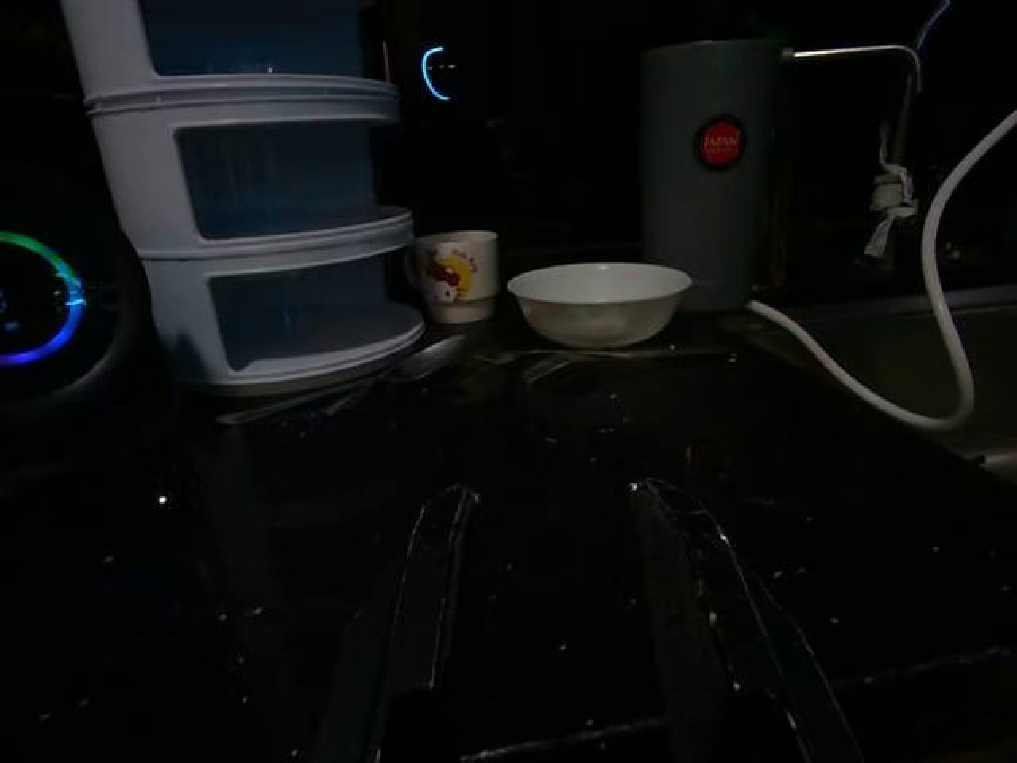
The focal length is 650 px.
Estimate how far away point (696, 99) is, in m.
0.564
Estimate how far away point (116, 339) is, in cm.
39.0
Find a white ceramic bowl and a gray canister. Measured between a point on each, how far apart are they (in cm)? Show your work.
White ceramic bowl: pixel (612, 313), depth ≈ 51.7 cm
Gray canister: pixel (707, 91), depth ≈ 55.9 cm
Difference across the image ≈ 21.7 cm
Depth difference = 55.9 − 51.7 = 4.2 cm
Distance = √(difference across the image² + depth difference²) = √(21.7² + 4.2²) = 22.1 cm
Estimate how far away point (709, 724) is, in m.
0.070
